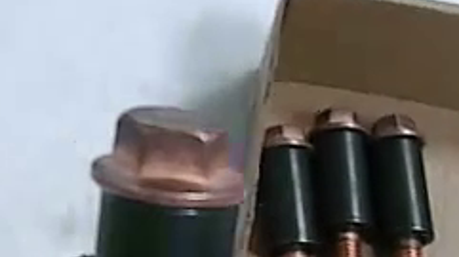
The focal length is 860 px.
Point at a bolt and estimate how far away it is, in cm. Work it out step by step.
Position in the image: (399, 170)
Edges: (377, 229), (430, 223)
Apparent size = √((430 − 377)² + (229 − 223)²) = 53 px
True size ≈ 1.6 cm
Distance from the camera = focal length × true size / apparent size = 860 × 1.6 / 53 = 26.0 cm
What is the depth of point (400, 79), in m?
0.311
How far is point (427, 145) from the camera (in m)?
0.309
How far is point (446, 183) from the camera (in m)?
0.302
